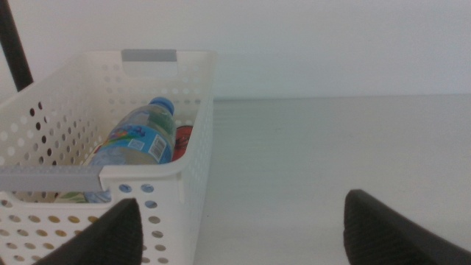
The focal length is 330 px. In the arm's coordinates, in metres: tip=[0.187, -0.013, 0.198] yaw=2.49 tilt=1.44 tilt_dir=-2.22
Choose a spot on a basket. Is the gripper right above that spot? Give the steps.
Basket: pixel (187, 159)
Going straight down, the gripper lands: below the image
Gap right in the image ≈ -0.037 m
Gap up in the image ≈ 0.105 m
Image right, in the arm's axes = (cos(yaw), sin(yaw)) = (cos(2.49), sin(2.49)) = (-0.795, 0.606)
Image up, in the arm's axes = (-sin(yaw), cos(yaw)) = (-0.606, -0.795)
Move = gap right * image right + gap up * image up = -0.037 * (-0.795, 0.606) + 0.105 * (-0.606, -0.795) = (-0.034, -0.106) m
Goal = tip + move = (0.187, -0.013) + (-0.034, -0.106) = (0.153, -0.119) m
Length of the move = sqrt((-0.034)^2 + (-0.106)^2) = 0.111 m
Lined up (within 0.02 m)? 0.111 >= 0.02, so no
